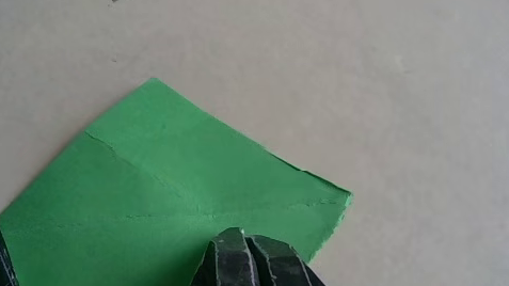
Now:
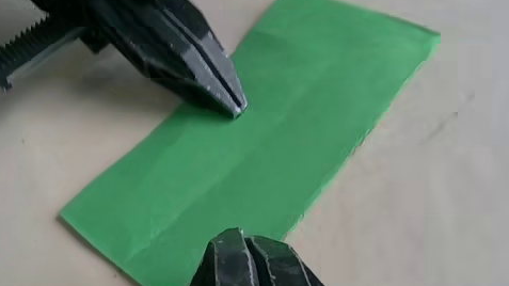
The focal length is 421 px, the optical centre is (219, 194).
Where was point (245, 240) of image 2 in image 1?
on the gripper
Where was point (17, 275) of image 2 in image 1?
out of view
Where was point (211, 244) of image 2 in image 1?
on the gripper
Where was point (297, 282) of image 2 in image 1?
on the gripper
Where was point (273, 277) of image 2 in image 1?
on the gripper
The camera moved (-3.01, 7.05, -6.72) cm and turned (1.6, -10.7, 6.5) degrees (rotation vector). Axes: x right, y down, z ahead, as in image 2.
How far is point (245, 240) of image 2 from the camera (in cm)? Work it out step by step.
Match in image 1: it moves with the camera, so can't triangulate
Depth by eye ≈ 8.7 cm
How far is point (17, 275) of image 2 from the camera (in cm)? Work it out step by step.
Match in image 1: out of view, so can't triangulate
Depth by eye ≈ 15.1 cm
